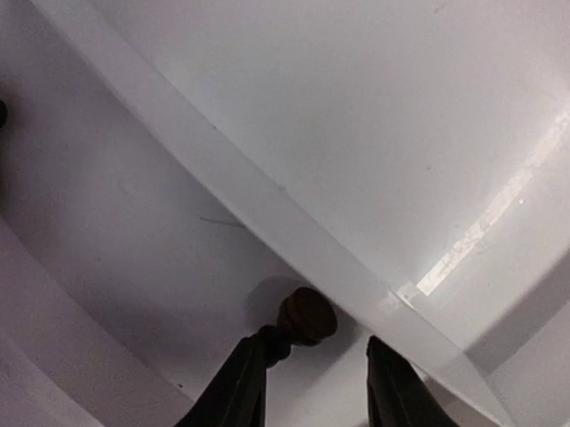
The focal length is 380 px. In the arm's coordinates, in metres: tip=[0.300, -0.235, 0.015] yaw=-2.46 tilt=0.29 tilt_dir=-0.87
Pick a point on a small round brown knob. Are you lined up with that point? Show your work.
Small round brown knob: at (308, 317)
Where the gripper would land: (317, 343)
Gap right in the image ≈ -0.002 m
Gap up in the image ≈ 0.008 m
Image right, in the arm's axes = (cos(yaw), sin(yaw)) = (cos(-2.46), sin(-2.46)) = (-0.777, -0.630)
Image up, in the arm's axes = (-sin(yaw), cos(yaw)) = (0.630, -0.777)
Move = gap right * image right + gap up * image up = -0.002 * (-0.777, -0.630) + 0.008 * (0.630, -0.777) = (0.007, -0.005) m
New position = tip + move = (0.300, -0.235) + (0.007, -0.005) = (0.307, -0.240) m
Distance to move = sqrt(0.007^2 + (-0.005)^2) = 0.009 m
Lined up (within 0.02 m)? 0.009 < 0.02, so yes
